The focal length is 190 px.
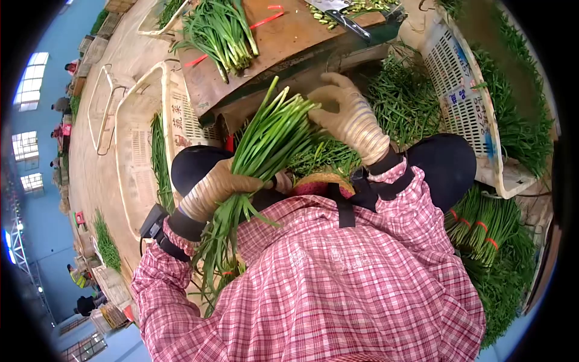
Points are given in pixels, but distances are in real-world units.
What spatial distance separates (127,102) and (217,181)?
804 millimetres

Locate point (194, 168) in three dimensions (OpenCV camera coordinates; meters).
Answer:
(-0.200, -0.032, 0.379)

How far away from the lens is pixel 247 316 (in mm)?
169

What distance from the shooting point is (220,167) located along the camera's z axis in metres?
0.303

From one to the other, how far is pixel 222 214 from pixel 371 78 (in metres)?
0.707

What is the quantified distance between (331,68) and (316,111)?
348 millimetres

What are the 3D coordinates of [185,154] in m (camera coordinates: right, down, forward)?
(-0.220, -0.064, 0.366)

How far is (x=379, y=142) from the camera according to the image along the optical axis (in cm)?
22.8

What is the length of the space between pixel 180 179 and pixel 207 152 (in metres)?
0.089

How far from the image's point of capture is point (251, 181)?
301 mm

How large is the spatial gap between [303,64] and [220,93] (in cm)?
24.6

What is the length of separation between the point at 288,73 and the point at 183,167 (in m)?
0.384

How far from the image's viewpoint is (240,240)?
0.401 m

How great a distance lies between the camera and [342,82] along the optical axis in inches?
10.39

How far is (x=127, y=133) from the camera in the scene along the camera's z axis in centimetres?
65.4

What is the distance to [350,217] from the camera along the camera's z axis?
332 millimetres

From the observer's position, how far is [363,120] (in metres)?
0.228

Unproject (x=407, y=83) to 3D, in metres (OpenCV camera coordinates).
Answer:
(0.499, -0.403, 0.546)
